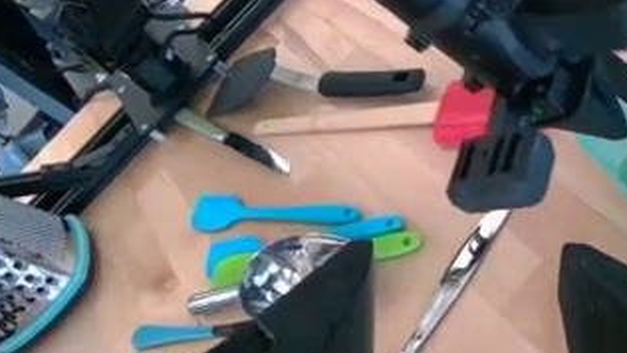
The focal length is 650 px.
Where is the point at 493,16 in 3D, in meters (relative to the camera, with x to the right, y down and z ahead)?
(0.081, -0.072, 0.279)

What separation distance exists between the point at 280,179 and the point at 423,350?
0.238m

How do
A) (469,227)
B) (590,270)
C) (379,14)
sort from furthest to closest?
(379,14) > (469,227) > (590,270)

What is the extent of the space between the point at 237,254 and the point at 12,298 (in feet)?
0.829

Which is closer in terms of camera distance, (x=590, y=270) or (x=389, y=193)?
(x=590, y=270)

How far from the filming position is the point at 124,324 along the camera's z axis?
2.140ft

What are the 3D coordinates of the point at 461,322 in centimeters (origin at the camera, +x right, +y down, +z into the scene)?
(10.2, 10.0, 43.3)

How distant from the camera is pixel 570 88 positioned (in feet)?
0.964

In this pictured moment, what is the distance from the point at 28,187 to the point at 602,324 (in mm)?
774

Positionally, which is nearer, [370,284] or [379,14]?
[370,284]

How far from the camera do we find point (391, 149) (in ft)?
1.806

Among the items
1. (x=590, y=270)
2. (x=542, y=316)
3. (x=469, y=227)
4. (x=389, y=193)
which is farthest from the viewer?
(x=389, y=193)

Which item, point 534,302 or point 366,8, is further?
point 366,8

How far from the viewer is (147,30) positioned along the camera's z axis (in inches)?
29.68

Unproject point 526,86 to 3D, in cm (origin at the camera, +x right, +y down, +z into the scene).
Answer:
(10.3, -4.4, 29.9)

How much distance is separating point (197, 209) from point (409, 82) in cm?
25.1

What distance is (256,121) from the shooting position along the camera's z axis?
2.243 feet

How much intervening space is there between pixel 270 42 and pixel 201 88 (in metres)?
0.101

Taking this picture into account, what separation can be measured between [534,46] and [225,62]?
1.745 ft

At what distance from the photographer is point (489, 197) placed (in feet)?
0.950

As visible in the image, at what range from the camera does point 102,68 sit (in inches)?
29.80

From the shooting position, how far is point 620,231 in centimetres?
39.4

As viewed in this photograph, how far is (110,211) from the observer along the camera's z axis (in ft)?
2.516
